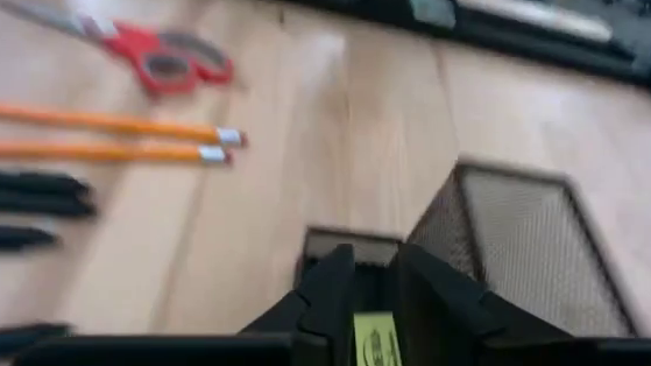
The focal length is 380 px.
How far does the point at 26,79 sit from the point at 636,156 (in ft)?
1.715

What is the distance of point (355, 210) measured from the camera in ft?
0.817

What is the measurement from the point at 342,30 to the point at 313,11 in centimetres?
4.1

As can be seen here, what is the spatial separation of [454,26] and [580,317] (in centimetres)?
36.9

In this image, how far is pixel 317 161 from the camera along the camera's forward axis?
0.270m

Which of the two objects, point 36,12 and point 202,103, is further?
point 36,12

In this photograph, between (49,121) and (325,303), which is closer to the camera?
(325,303)

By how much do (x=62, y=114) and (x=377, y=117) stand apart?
22.3 cm

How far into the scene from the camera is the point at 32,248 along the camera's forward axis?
19.2 cm

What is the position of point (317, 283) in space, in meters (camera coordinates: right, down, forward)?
(-0.002, 0.021, 0.077)

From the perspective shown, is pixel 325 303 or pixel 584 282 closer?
pixel 325 303

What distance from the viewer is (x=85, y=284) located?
0.611 feet

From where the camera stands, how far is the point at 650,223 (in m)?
0.302

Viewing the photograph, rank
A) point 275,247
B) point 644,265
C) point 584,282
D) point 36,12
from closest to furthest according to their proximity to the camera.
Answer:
1. point 584,282
2. point 275,247
3. point 644,265
4. point 36,12

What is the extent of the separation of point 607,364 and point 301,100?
0.956 feet

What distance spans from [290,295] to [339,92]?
0.272 meters

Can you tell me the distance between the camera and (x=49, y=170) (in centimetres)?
22.1

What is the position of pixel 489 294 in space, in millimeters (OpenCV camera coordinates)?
(31, 21, 69)

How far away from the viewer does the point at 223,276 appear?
20.3 cm

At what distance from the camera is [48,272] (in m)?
0.187

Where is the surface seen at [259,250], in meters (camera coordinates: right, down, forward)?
(-0.038, 0.039, 0.217)

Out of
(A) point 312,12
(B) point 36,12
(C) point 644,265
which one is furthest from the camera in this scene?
(A) point 312,12

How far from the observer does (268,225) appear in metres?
0.228
